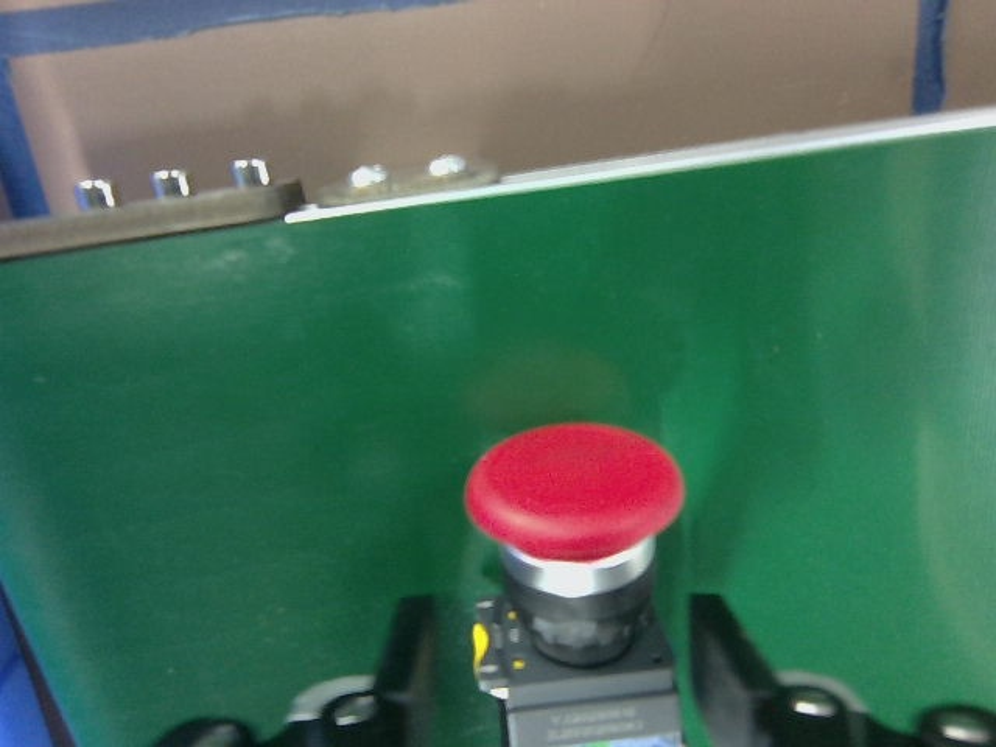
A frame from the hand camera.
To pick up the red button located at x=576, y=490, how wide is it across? 39 millimetres
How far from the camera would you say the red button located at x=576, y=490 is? 129 millimetres
